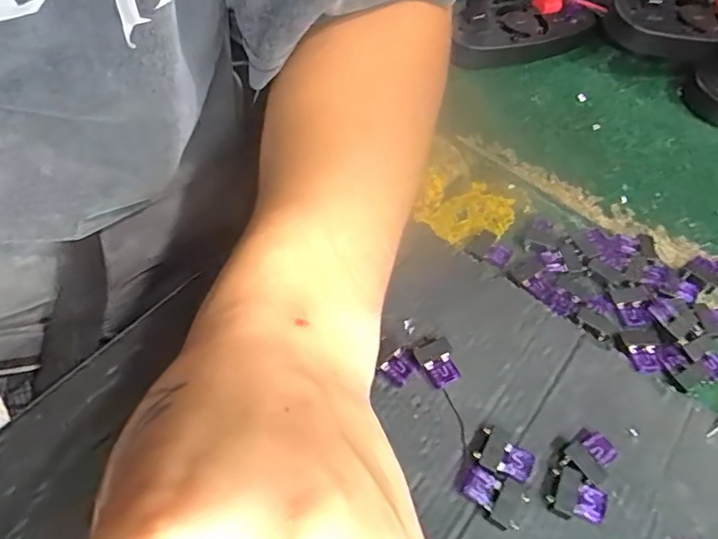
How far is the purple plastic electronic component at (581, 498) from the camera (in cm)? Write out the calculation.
Edge pixels: (552, 486), (607, 509)
Physical size ~ 2.2 cm
Apparent size = sqrt((607 - 552)**2 + (509 - 486)**2) = 60 px
Focal length ~ 560 px
Distance = focal length * physical size / apparent size = 560 * 2.2 / 60 = 20.5 cm
